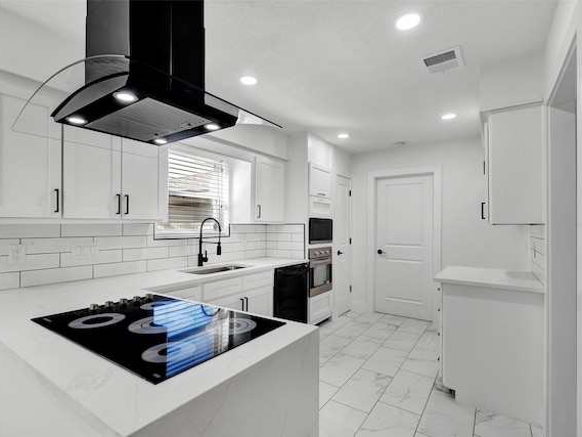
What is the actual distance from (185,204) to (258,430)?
8.53ft

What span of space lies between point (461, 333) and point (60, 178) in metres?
2.96

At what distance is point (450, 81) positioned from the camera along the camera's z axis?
8.77 feet

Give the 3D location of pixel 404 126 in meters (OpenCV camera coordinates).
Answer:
(1.33, -1.08, 3.83)

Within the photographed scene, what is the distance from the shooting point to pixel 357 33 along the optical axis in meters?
2.01

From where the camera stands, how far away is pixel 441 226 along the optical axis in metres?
4.48

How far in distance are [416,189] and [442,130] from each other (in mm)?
988

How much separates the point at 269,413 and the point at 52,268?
1.96 m

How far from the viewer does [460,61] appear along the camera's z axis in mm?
2332

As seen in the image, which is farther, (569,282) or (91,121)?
(569,282)

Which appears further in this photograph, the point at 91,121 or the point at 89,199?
the point at 89,199

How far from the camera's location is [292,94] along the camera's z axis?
293 cm

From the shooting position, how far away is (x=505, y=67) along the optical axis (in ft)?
7.70

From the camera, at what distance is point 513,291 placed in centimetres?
228

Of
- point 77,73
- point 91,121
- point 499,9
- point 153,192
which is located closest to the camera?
point 77,73

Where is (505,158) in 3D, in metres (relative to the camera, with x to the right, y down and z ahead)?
(1.52, -0.43, 2.33)

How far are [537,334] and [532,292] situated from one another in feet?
0.93

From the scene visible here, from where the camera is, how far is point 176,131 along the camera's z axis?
148 centimetres

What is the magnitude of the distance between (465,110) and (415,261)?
221cm

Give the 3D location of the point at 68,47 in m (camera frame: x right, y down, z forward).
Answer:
(-1.40, -1.07, 2.04)

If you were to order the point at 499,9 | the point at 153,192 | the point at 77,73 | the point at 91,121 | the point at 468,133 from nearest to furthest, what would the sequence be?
the point at 77,73, the point at 91,121, the point at 499,9, the point at 153,192, the point at 468,133

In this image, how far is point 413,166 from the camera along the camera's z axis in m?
4.69

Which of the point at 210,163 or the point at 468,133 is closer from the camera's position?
the point at 210,163
